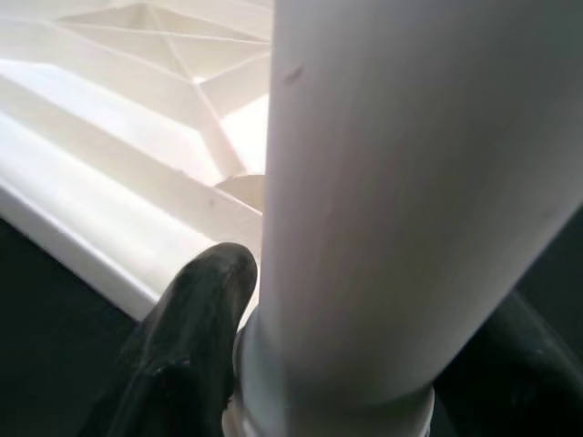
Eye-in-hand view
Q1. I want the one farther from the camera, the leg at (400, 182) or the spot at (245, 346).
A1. The farther one is the spot at (245, 346).

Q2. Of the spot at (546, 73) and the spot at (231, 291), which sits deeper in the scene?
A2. It's the spot at (231, 291).

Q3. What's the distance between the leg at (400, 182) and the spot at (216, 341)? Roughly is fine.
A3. Just about 39 mm.

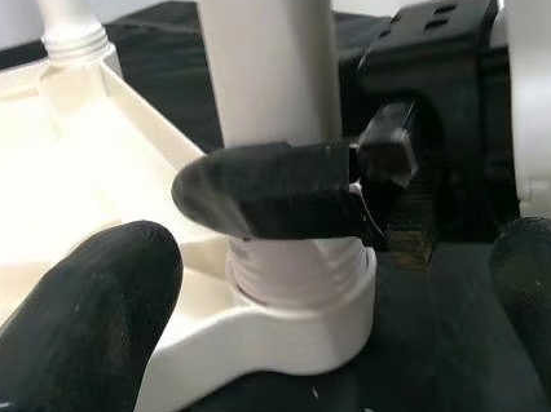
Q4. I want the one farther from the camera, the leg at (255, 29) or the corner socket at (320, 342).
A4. The farther one is the corner socket.

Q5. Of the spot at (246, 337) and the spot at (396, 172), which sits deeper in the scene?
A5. It's the spot at (246, 337).

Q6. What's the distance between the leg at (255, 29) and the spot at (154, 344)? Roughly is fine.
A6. Just about 75 mm.

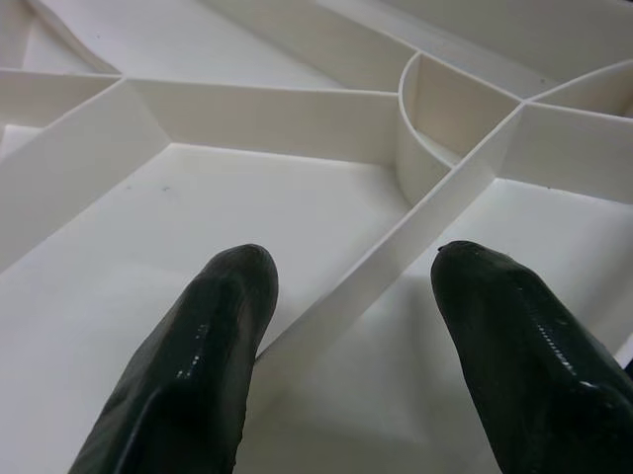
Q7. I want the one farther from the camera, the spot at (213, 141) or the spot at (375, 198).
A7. The farther one is the spot at (213, 141).

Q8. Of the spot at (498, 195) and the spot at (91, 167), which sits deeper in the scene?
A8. It's the spot at (91, 167).

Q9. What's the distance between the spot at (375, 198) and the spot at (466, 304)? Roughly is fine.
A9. Just about 70 mm.

